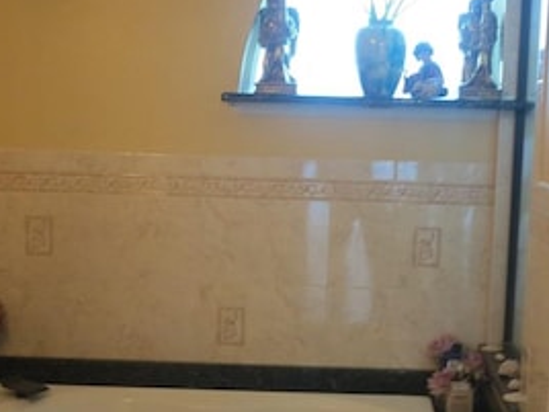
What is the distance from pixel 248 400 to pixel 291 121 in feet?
3.15

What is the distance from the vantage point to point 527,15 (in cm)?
333

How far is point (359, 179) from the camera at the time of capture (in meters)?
3.51

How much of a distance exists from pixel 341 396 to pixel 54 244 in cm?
112

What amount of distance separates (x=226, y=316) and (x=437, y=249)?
77 cm

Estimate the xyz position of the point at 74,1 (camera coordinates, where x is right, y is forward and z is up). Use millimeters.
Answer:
(-663, 3548, 681)

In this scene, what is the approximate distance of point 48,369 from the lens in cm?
366

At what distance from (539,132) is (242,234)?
1.17 meters

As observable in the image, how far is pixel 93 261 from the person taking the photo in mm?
3614

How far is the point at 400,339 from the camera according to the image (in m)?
3.56

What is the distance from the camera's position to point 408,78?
3.44 metres

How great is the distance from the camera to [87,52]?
3.56m

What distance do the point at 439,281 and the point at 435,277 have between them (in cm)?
2

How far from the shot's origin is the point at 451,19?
11.6ft

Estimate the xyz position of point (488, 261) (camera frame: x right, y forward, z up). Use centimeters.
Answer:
(74, 349, -19)

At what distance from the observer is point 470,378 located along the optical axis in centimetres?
332

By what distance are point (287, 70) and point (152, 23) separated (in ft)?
1.59

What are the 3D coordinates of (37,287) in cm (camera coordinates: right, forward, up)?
(-82, 365, -29)
